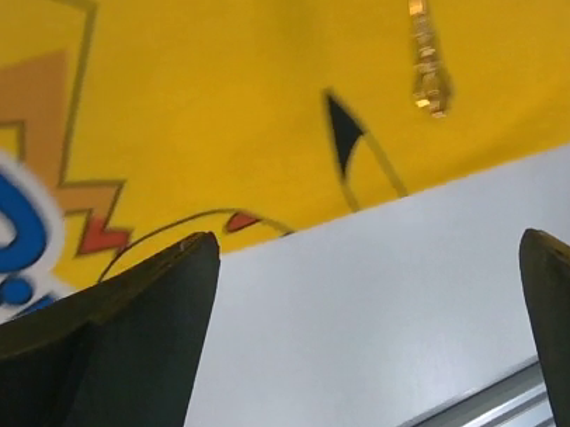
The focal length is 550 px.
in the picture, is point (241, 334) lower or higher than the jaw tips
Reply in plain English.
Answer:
In the picture, point (241, 334) appears lower than the jaw tips.
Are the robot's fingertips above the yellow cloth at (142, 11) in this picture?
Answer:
No.
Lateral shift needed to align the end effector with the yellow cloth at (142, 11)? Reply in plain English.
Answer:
Close to 11.4 cm left.
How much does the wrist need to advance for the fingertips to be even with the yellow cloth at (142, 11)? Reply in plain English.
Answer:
About 15.7 cm along the axis.
